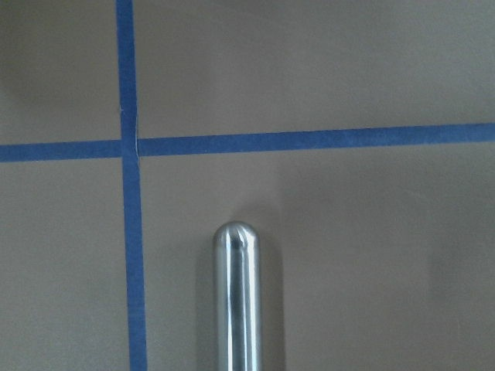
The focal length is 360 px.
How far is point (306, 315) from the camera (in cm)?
19.3
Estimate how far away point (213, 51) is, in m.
0.20
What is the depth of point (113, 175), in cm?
20.0
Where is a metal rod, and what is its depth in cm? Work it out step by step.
Position in the image: (236, 247)
Opposite edges: (217, 297), (260, 295)
Apparent size = √((260 - 217)² + (297 - 295)²) = 43 px
Actual size ≈ 2.2 cm
Distance from the camera = focal length × actual size / apparent size = 360 × 2.2 / 43 = 18.4 cm
